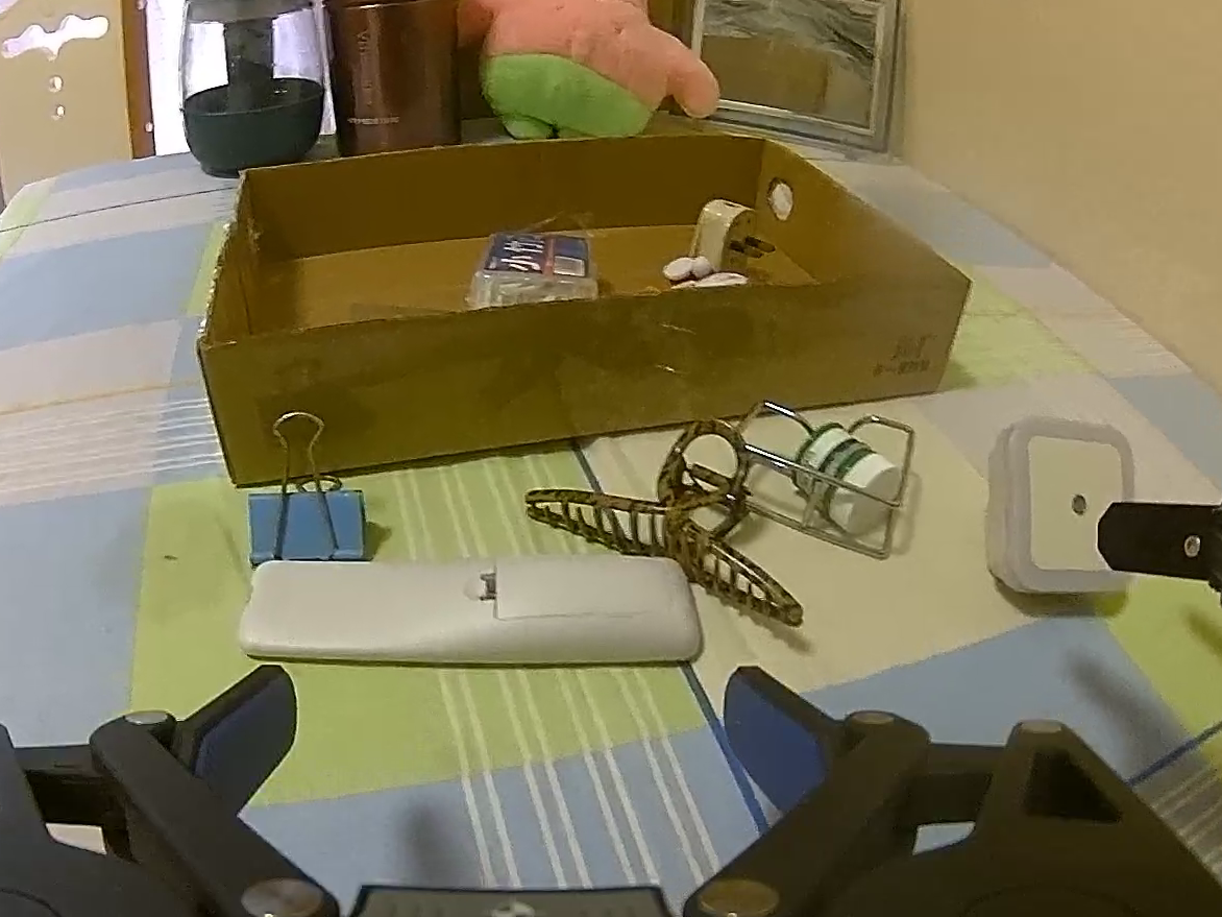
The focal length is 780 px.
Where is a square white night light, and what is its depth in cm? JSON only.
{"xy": [1060, 520], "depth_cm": 23.4}
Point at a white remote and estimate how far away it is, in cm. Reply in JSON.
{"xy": [471, 609], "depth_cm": 23.9}
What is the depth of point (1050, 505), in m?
0.235
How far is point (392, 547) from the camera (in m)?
0.279
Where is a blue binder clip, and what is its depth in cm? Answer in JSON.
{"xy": [307, 523], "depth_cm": 26.6}
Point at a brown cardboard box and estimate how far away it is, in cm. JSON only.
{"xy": [584, 373], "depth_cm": 29.9}
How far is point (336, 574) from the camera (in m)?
0.253
